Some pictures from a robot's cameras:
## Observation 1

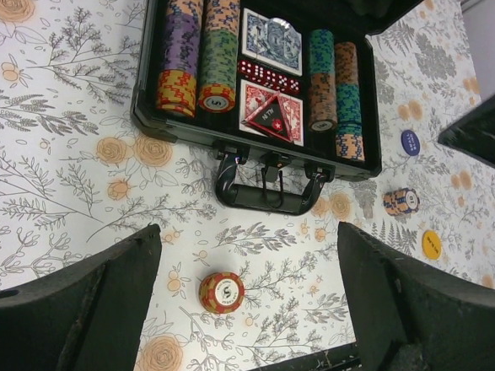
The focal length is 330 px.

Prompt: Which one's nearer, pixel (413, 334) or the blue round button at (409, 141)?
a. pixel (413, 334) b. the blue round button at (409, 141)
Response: a. pixel (413, 334)

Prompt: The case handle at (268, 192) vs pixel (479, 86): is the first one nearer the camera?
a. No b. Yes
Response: b. Yes

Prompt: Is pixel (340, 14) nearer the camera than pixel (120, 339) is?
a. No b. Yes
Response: a. No

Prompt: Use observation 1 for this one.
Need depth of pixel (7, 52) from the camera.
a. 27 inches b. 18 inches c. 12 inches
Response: c. 12 inches

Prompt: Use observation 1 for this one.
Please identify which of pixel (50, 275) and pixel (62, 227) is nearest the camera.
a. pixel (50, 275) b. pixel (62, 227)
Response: a. pixel (50, 275)

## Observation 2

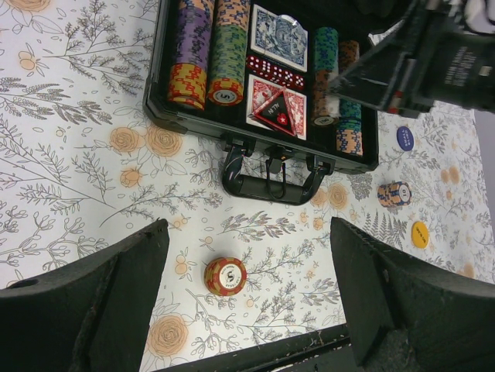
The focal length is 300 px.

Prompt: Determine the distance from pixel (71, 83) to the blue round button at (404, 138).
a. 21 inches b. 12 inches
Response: a. 21 inches

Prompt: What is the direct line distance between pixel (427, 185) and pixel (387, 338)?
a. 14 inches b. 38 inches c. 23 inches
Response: c. 23 inches

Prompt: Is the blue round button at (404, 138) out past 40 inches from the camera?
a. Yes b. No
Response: b. No

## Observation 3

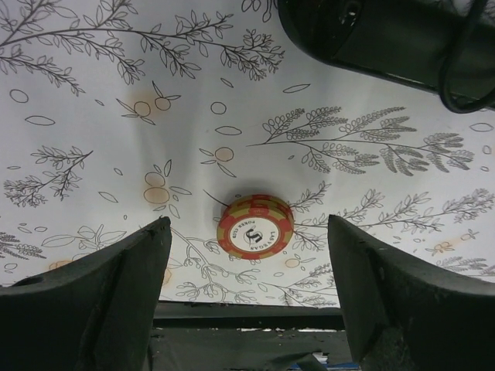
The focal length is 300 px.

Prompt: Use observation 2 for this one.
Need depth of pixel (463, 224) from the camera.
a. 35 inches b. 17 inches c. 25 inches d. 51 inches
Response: c. 25 inches

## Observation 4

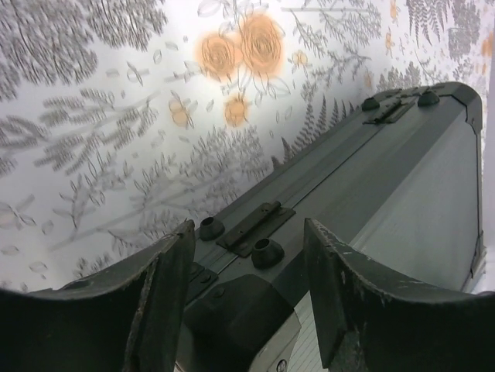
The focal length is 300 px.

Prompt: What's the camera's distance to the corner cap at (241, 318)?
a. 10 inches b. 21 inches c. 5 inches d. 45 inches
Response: c. 5 inches

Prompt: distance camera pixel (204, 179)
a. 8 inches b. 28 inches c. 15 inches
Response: a. 8 inches

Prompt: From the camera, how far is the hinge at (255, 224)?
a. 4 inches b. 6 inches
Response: b. 6 inches

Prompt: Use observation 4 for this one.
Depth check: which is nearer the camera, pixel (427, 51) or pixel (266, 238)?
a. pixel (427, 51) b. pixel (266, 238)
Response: b. pixel (266, 238)

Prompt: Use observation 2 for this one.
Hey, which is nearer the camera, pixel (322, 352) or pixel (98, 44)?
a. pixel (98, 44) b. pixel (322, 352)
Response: a. pixel (98, 44)

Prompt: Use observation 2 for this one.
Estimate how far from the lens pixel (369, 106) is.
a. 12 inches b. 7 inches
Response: a. 12 inches

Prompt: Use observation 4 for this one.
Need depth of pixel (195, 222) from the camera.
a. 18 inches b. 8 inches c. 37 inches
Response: b. 8 inches

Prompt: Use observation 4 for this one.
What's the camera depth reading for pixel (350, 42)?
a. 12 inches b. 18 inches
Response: a. 12 inches

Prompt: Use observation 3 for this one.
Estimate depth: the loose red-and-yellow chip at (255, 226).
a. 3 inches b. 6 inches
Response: b. 6 inches

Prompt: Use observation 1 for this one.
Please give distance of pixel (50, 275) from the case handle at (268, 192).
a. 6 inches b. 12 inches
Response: b. 12 inches

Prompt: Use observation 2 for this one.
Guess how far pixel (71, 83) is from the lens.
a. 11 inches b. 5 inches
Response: a. 11 inches

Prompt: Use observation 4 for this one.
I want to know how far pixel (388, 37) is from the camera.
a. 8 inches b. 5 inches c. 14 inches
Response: c. 14 inches

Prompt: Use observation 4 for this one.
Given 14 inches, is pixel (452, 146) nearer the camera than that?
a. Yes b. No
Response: a. Yes

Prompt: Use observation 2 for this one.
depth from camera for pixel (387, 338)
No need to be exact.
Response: 3 inches.

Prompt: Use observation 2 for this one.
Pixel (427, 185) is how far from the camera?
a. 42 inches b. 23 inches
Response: b. 23 inches

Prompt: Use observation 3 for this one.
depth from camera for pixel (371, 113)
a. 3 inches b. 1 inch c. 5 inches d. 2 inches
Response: c. 5 inches

